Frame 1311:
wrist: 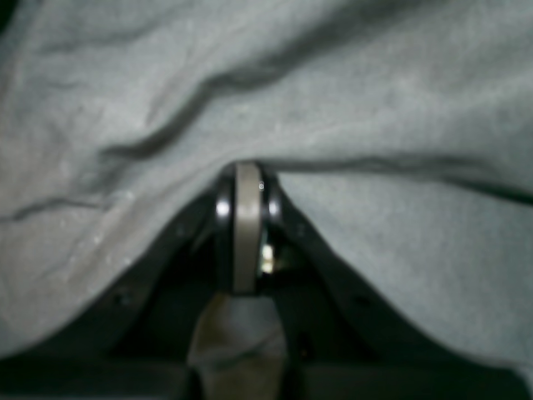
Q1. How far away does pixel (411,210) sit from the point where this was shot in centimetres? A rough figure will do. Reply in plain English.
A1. From where the picture was taken, pixel (411,210) is about 13 cm away.

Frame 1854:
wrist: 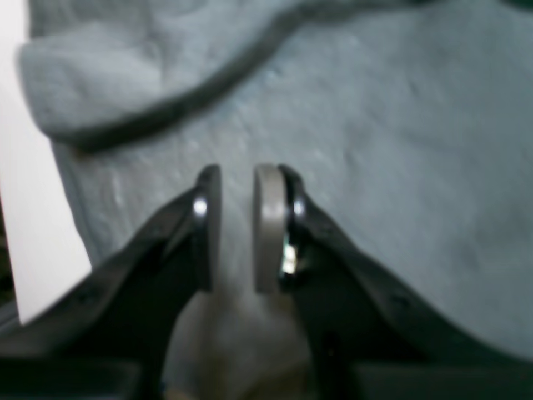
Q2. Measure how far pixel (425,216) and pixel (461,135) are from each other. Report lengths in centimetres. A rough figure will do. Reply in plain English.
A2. Measured in 3D, the distance from pixel (425,216) to pixel (461,135) is 4 cm.

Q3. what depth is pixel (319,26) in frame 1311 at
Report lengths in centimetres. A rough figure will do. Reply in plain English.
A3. The distance from the camera to pixel (319,26) in frame 1311 is 12 cm.

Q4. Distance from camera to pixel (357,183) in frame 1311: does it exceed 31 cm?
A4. No.

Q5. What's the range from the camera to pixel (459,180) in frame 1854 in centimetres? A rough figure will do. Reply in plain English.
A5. From the lens, pixel (459,180) in frame 1854 is about 15 cm away.

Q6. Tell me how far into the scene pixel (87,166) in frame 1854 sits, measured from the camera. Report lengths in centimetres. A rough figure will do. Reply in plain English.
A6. The depth at pixel (87,166) in frame 1854 is 18 cm.

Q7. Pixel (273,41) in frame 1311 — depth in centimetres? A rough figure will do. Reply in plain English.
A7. The range from the camera to pixel (273,41) in frame 1311 is 12 cm.

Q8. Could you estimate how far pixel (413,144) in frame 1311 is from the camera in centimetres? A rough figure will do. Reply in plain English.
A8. Relative to the camera, pixel (413,144) in frame 1311 sits at a depth of 12 cm.

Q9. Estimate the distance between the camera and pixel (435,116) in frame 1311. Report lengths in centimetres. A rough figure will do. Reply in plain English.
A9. From the lens, pixel (435,116) in frame 1311 is about 12 cm away.

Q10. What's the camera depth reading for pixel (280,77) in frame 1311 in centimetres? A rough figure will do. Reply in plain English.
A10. Pixel (280,77) in frame 1311 is at a depth of 13 cm.

